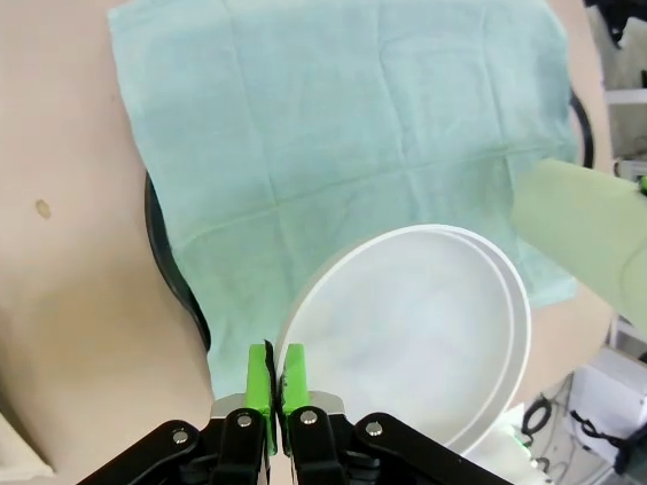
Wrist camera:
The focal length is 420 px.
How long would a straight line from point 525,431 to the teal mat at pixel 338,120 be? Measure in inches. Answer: 80.9
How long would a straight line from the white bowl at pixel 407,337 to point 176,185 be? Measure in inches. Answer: 7.4
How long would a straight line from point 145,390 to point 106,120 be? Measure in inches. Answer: 8.6
